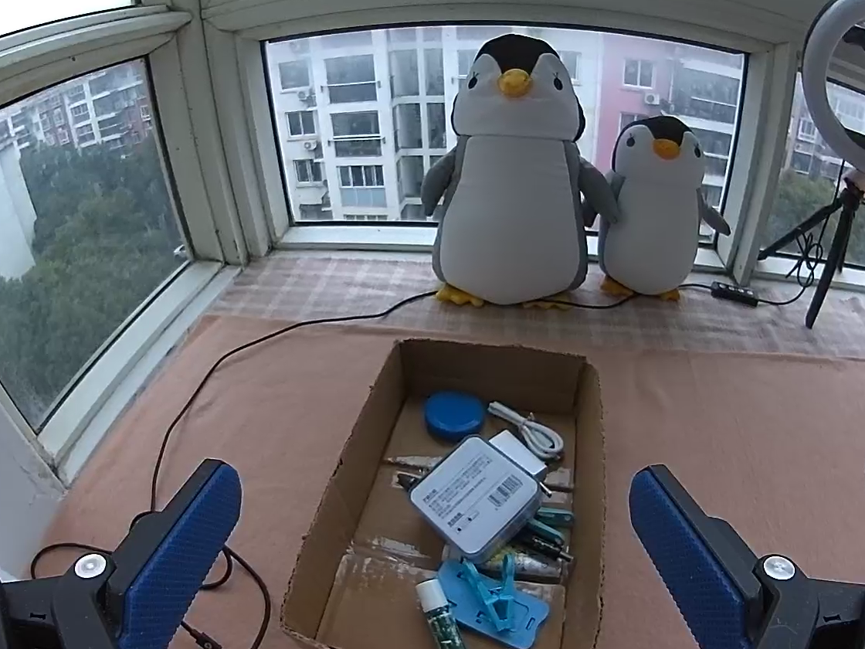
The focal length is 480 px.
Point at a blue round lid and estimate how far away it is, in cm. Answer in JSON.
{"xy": [452, 416], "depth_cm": 38.5}
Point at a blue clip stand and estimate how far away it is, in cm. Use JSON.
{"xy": [525, 610], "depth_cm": 25.7}
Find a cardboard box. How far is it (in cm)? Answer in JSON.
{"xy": [349, 603], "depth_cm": 27.2}
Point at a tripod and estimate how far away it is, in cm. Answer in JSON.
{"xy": [812, 220], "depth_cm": 47.4}
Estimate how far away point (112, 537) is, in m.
0.302
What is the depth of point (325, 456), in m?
0.382
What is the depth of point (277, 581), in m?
0.290
